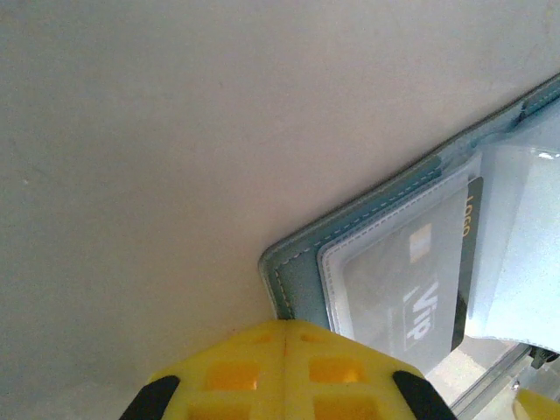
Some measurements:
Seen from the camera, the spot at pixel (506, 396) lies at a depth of 34 cm.
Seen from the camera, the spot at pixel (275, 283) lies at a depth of 8 cm.
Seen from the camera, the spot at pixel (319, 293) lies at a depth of 9 cm.
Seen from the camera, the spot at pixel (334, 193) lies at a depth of 8 cm.
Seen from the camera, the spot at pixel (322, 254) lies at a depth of 8 cm.
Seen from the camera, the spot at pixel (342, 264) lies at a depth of 8 cm.
